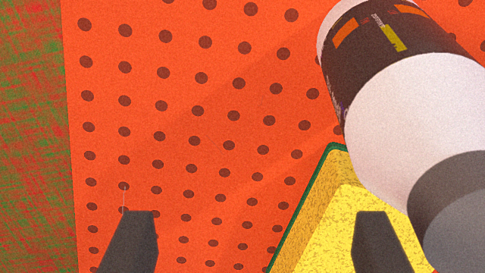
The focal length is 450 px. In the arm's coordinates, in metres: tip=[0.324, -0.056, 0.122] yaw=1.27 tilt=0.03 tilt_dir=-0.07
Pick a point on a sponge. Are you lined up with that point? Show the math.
Sponge: at (333, 221)
Going straight down, the gripper lands at: (251, 25)
Error right in the image ≈ 0.038 m
Error up in the image ≈ -0.082 m
Image right, in the arm's axes = (cos(yaw), sin(yaw)) = (cos(1.27), sin(1.27)) = (0.296, 0.955)
Image up, in the arm's axes = (-sin(yaw), cos(yaw)) = (-0.955, 0.296)
Move = error right × image right + error up × image up = 0.038 × (0.296, 0.955) + (-0.082) × (-0.955, 0.296) = (0.090, 0.012) m
Goal = tip + move = (0.324, -0.056) + (0.090, 0.012) = (0.414, -0.044) m
Distance to move = √(0.090² + 0.012²) = 0.091 m
Lined up (within 0.02 m)? 0.091 ≥ 0.02, so no
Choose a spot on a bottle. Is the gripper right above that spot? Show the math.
Bottle: at (411, 121)
Going straight down, the gripper lands at: (251, 25)
Error right in the image ≈ 0.041 m
Error up in the image ≈ 0.006 m (as if seen from straight overhead; perspective puts the point's pixel below the landing spot)
Image right, in the arm's axes = (cos(yaw), sin(yaw)) = (cos(1.27), sin(1.27)) = (0.296, 0.955)
Image up, in the arm's axes = (-sin(yaw), cos(yaw)) = (-0.955, 0.296)
Move = error right × image right + error up × image up = 0.041 × (0.296, 0.955) + 0.006 × (-0.955, 0.296) = (0.006, 0.041) m
Goal = tip + move = (0.324, -0.056) + (0.006, 0.041) = (0.330, -0.015) m
Distance to move = √(0.006² + 0.041²) = 0.041 m
Lined up (within 0.02 m)? 0.041 ≥ 0.02, so no
